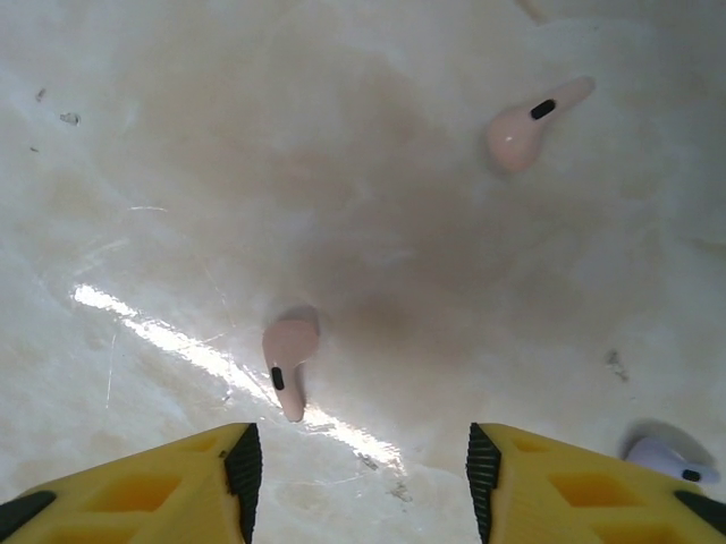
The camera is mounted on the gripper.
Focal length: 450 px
How far back from the lens is the purple earbud at (669,459)?

approximately 139mm

What's the distance between the purple earbud at (669,459) and the point at (169,353)?

approximately 160mm

From where this photo was taken, how far away is the point at (657,359)?

approximately 141mm

Tell me the distance from the camera to the point at (237,173).

approximately 129mm

Is the point at (144,67) farther from the camera than the point at (708,500), or is it the other way around?

the point at (144,67)

Between the point at (27,138) and the point at (237,173), how far is it?

approximately 60mm

camera to the point at (169,353) distance pls

approximately 138mm

